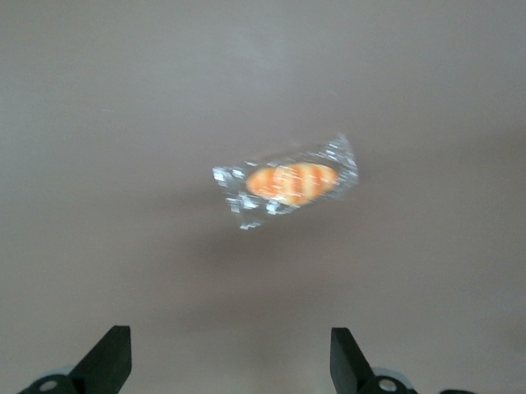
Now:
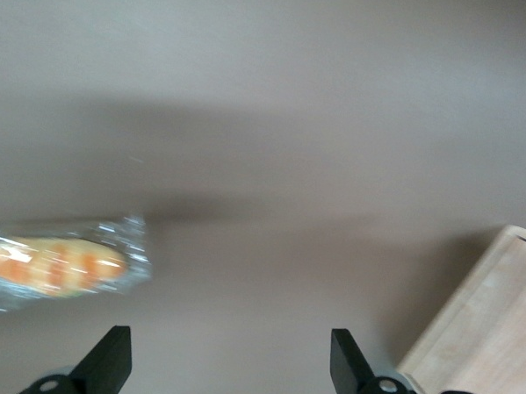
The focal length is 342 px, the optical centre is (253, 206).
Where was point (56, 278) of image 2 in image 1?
[296, 186]
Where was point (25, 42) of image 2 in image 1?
[258, 23]
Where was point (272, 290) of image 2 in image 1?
[467, 185]
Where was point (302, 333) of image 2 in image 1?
[508, 227]
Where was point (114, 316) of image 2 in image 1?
[336, 221]
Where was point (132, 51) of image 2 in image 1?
[323, 6]
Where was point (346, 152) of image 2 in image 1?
[517, 33]
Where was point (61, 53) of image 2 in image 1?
[279, 23]
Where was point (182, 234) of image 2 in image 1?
[379, 142]
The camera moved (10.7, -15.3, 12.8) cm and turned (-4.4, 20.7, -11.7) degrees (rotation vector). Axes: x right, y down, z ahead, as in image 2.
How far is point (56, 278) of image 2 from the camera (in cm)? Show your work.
Same point in image 1: (296, 186)
Lens distortion: small
Corrected for the turn = (296, 186) rotated by (4.4, -20.7, 11.7) degrees = (177, 155)
Disparity in y = 155 - 278 = -123 px
Pixels from centre = 155 - 206 = -51 px
Depth = (focal length * move down - pixels from centre * move ahead) / disparity = (342 * (-15.3) - (-51) * 12.8) / (-123) = (-5232.6 - (-652.8)) / (-123) = -4579.8 / (-123) = 37.2 cm
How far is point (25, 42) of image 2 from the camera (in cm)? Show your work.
Same point in image 1: (258, 23)
Lens distortion: small
Corrected for the turn = (258, 23) rotated by (4.4, -20.7, 11.7) degrees = (172, -29)
Disparity in x = 172 - 25 = 147 px
Pixels from centre = 172 - 253 = -81 px
Depth = (focal length * move right - pixels from centre * move ahead) / disparity = (342 * 10.7 - (-81) * 12.8) / 147 = (3659.4 - (-1036.8)) / 147 = 4696.2 / 147 = 31.9 cm
